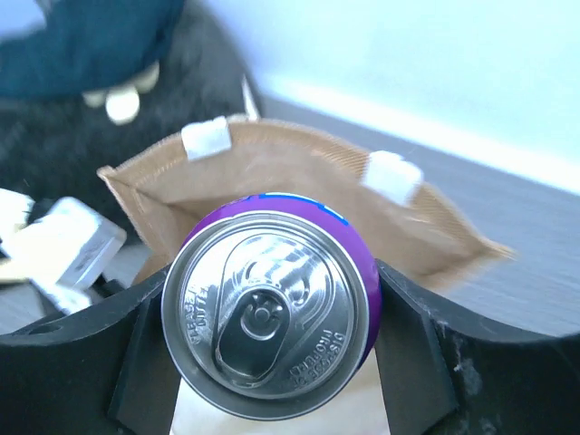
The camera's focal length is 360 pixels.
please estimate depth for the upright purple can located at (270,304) 3.7 in
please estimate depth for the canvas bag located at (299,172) 12.1 in
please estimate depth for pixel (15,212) 8.0 in
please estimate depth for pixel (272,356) 3.7 in
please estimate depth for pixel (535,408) 2.1 in
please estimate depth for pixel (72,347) 2.4 in
